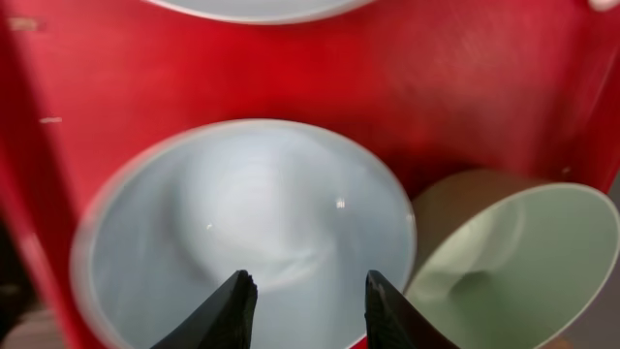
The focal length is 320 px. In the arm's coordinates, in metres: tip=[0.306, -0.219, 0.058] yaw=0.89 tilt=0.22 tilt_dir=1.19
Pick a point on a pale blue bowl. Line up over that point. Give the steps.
Pale blue bowl: pixel (242, 223)
Spot straight below the gripper: (282, 196)
Gap right in the image ≈ -0.019 m
Gap up in the image ≈ -0.013 m
Image right, in the arm's axes = (cos(yaw), sin(yaw)) = (cos(0.89), sin(0.89)) = (0.629, 0.777)
Image up, in the arm's axes = (-sin(yaw), cos(yaw)) = (-0.777, 0.629)
Move = gap right × image right + gap up × image up = -0.019 × (0.629, 0.777) + (-0.013) × (-0.777, 0.629) = (-0.002, -0.023) m
New position = tip + move = (0.306, -0.219) + (-0.002, -0.023) = (0.304, -0.242) m
Length of the move = √((-0.002)² + (-0.023)²) = 0.023 m
Lined up already (within 0.02 m)? 0.023 ≥ 0.02, so no
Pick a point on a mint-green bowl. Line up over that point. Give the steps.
Mint-green bowl: pixel (524, 262)
Spot straight below the gripper: (282, 196)
Gap right in the image ≈ 0.145 m
Gap up in the image ≈ -0.052 m
Image right, in the arm's axes = (cos(yaw), sin(yaw)) = (cos(0.89), sin(0.89)) = (0.629, 0.777)
Image up, in the arm's axes = (-sin(yaw), cos(yaw)) = (-0.777, 0.629)
Move = gap right × image right + gap up × image up = 0.145 × (0.629, 0.777) + (-0.052) × (-0.777, 0.629) = (0.132, 0.080) m
New position = tip + move = (0.306, -0.219) + (0.132, 0.080) = (0.438, -0.139) m
Length of the move = √(0.132² + 0.080²) = 0.154 m
Lined up already (within 0.02 m)? 0.154 ≥ 0.02, so no
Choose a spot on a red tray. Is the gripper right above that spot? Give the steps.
Red tray: pixel (437, 87)
Spot straight below the gripper: (282, 196)
Gap right in the image ≈ 0.076 m
Gap up in the image ≈ 0.050 m
Image right, in the arm's axes = (cos(yaw), sin(yaw)) = (cos(0.89), sin(0.89)) = (0.629, 0.777)
Image up, in the arm's axes = (-sin(yaw), cos(yaw)) = (-0.777, 0.629)
Move = gap right × image right + gap up × image up = 0.076 × (0.629, 0.777) + 0.050 × (-0.777, 0.629) = (0.009, 0.091) m
New position = tip + move = (0.306, -0.219) + (0.009, 0.091) = (0.315, -0.128) m
Length of the move = √(0.009² + 0.091²) = 0.091 m
Lined up (within 0.02 m)? 0.091 ≥ 0.02, so no
